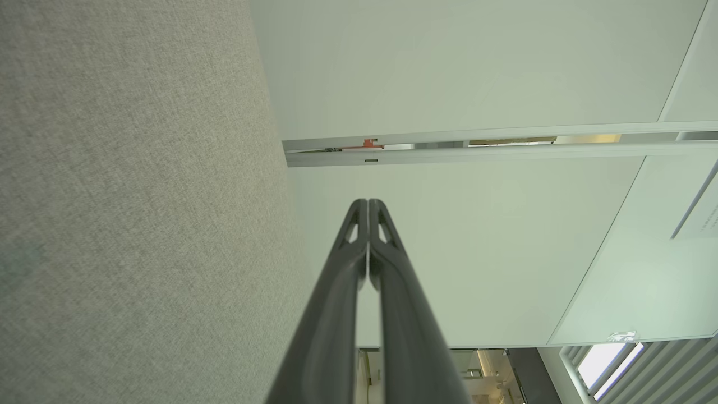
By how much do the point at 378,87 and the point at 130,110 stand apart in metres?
0.57

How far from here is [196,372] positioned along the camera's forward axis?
20.1cm

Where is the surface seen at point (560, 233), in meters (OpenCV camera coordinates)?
(0.631, 0.128, 0.844)

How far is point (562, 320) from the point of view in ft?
3.45

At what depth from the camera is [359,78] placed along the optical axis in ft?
2.12

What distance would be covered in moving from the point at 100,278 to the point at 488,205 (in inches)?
33.17

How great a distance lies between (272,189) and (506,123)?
1.998 feet

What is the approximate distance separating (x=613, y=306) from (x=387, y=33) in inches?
49.68

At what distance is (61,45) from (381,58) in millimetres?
587

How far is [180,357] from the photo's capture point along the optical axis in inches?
7.36

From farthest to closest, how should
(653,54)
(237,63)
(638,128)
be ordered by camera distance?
(638,128) > (653,54) > (237,63)

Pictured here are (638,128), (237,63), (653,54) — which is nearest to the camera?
(237,63)

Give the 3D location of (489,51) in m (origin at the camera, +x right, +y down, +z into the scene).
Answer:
(0.290, -0.313, 0.598)

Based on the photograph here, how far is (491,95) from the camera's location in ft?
2.13

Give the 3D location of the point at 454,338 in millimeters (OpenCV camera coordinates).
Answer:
(409, 622, 1157)

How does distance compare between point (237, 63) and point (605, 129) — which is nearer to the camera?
point (237, 63)

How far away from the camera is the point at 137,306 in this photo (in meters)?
0.16

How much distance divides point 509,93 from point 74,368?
78.8 cm

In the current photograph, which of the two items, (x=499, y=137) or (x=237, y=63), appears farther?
(x=499, y=137)

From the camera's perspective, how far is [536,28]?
0.57 m

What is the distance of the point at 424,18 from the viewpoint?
1.883 ft

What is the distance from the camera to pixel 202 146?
8.59 inches
